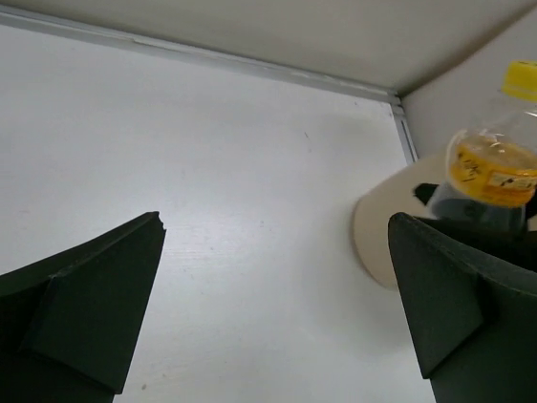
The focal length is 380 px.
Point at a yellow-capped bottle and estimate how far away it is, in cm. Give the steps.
Location: (495, 157)
Edges: (474, 222), (529, 62)
Span in pixels = sqrt((529 - 474)^2 + (222 - 62)^2) = 169 px
True span ≈ 10.8 cm
Distance = focal length * true span / span in pixels = 380 * 10.8 / 169 = 24.3 cm
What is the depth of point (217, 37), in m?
0.681
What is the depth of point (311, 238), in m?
0.632
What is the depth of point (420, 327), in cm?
11.5
